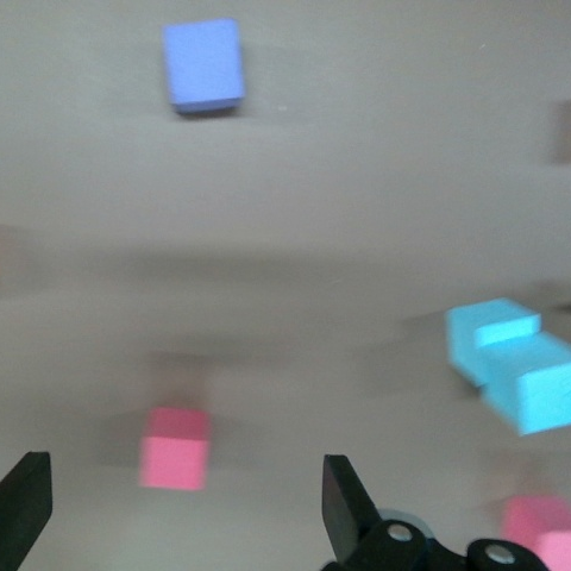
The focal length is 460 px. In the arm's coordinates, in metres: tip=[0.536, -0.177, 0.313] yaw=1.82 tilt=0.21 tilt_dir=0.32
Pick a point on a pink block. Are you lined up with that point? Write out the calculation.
Pink block: at (174, 446)
Going straight down, the gripper lands at: (202, 260)
Offset right in the image ≈ -0.032 m
Offset up in the image ≈ -0.174 m
Image right, in the arm's axes = (cos(yaw), sin(yaw)) = (cos(1.82), sin(1.82)) = (-0.247, 0.969)
Image up, in the arm's axes = (-sin(yaw), cos(yaw)) = (-0.969, -0.247)
Move = offset right × image right + offset up × image up = -0.032 × (-0.247, 0.969) + (-0.174) × (-0.969, -0.247) = (0.177, 0.012) m
Goal = tip + move = (0.536, -0.177) + (0.177, 0.012) = (0.713, -0.165) m
Length of the move = √(0.177² + 0.012²) = 0.177 m
Lined up (within 0.02 m)? 0.177 ≥ 0.02, so no
